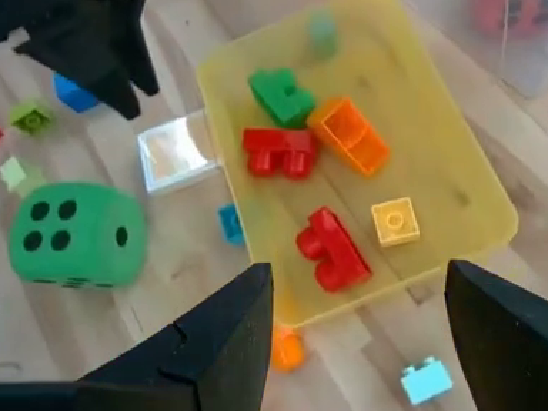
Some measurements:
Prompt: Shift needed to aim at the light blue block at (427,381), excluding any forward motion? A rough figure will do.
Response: 6cm right and 17cm down

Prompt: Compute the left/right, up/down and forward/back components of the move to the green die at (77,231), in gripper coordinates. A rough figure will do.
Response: 20cm left, 9cm down and 24cm forward

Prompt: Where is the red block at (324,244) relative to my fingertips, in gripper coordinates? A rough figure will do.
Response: 1cm left, 10cm down and 24cm forward

